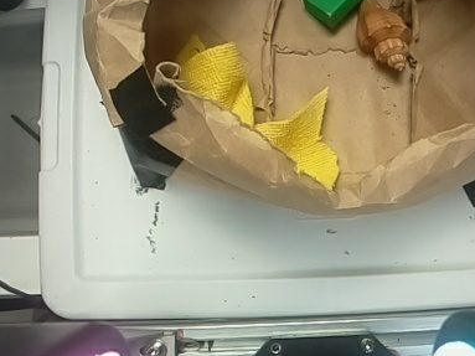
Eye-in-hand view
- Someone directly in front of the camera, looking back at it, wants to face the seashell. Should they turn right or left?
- Left
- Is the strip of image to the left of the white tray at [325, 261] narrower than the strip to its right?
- No
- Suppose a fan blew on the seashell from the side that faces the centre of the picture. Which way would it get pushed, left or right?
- Right
